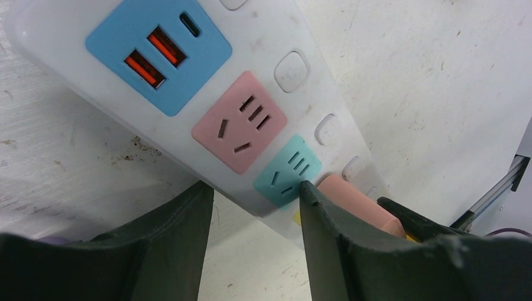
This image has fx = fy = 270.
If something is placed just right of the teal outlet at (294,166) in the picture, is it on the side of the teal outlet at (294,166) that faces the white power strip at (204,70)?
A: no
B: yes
A: no

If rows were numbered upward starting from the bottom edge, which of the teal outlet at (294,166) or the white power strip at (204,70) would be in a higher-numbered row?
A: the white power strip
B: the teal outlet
A: the white power strip

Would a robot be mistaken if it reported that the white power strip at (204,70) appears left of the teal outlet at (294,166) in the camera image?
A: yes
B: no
B: no

